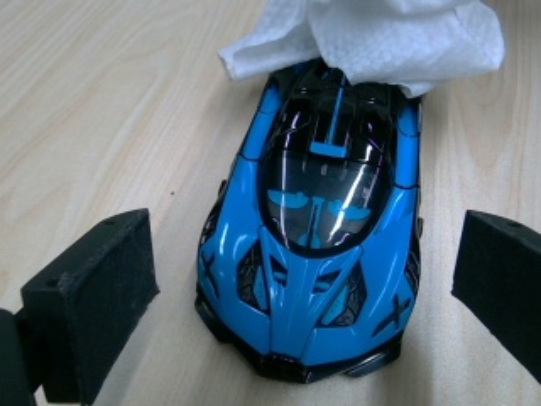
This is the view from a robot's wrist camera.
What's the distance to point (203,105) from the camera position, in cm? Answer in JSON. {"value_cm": 17.7}
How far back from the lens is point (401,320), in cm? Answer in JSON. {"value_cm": 10.7}
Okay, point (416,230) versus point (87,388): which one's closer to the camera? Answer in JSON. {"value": "point (87,388)"}
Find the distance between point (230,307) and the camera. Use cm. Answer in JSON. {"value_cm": 11.1}
